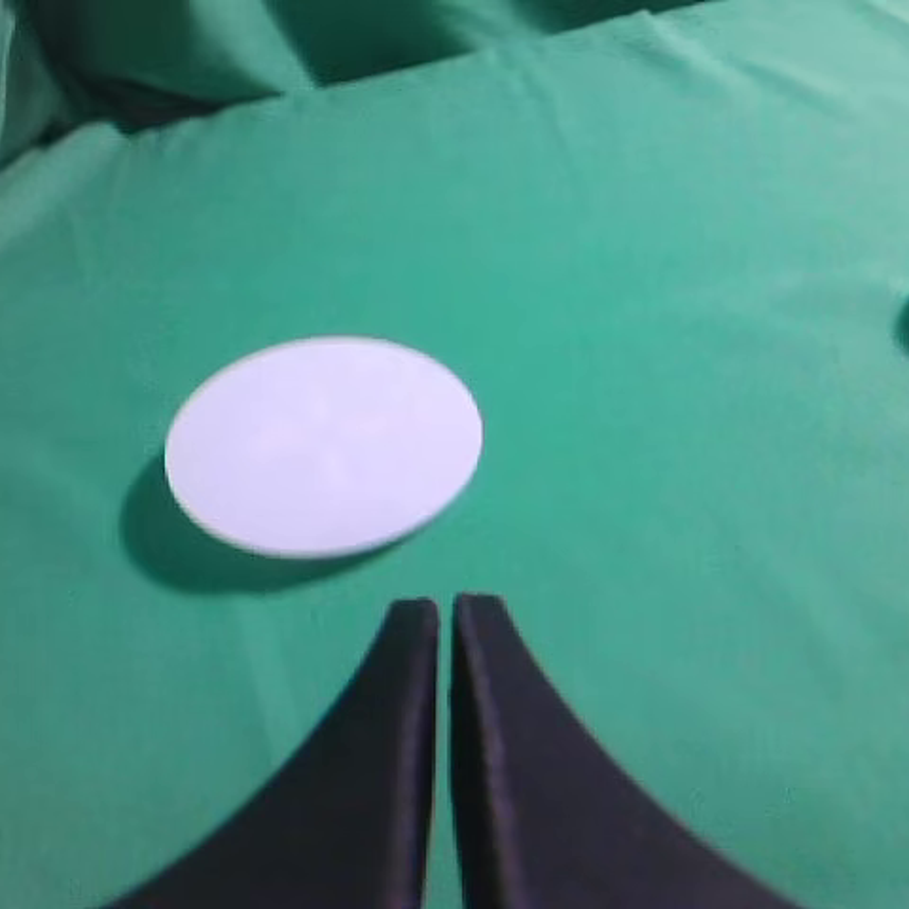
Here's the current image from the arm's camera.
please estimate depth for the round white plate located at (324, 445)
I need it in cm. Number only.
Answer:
34.7
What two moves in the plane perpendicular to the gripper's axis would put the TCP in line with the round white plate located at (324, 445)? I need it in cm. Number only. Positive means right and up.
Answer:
-4.4, -6.0
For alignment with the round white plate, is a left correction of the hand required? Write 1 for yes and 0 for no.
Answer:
1
